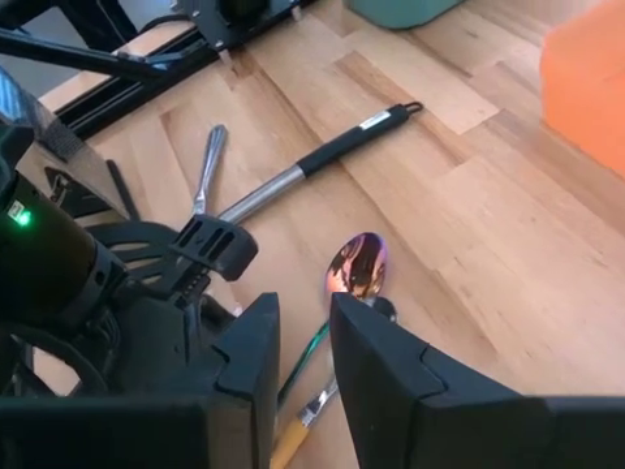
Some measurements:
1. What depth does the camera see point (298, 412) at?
Roughly 0.278 m.
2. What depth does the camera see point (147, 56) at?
Roughly 0.517 m.
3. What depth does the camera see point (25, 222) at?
Roughly 0.156 m.
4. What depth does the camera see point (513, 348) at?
Roughly 0.271 m.
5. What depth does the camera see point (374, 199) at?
Roughly 0.357 m.
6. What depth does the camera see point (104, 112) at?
Roughly 0.522 m.
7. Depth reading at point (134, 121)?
Roughly 0.522 m.
